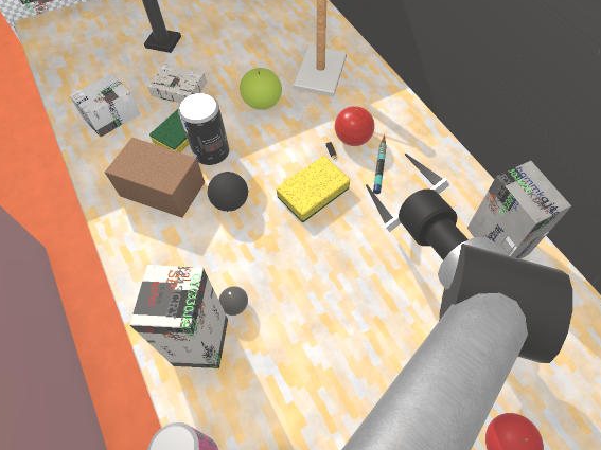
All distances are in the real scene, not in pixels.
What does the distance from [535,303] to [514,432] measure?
0.648ft

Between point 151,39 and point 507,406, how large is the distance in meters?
0.965

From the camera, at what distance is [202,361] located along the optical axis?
2.167ft

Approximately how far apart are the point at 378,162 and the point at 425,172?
89 millimetres

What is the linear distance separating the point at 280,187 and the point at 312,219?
7.7 cm

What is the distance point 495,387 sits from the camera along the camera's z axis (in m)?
0.426

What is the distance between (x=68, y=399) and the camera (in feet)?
4.363

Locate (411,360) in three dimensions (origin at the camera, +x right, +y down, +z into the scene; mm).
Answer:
(106, 128, 447)

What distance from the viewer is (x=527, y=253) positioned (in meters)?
0.747

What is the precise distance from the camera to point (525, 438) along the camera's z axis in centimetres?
56.5

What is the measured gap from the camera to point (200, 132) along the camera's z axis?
78.3cm

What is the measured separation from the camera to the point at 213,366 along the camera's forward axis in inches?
26.96

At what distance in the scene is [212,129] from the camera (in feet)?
2.581

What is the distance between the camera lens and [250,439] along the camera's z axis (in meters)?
0.647

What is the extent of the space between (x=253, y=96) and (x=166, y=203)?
0.849 ft

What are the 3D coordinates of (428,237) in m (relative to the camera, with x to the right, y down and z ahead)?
(0.174, 0.016, 0.623)

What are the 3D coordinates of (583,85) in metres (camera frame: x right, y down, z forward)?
(0.407, -0.202, 0.627)

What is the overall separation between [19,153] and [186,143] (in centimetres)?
141.9
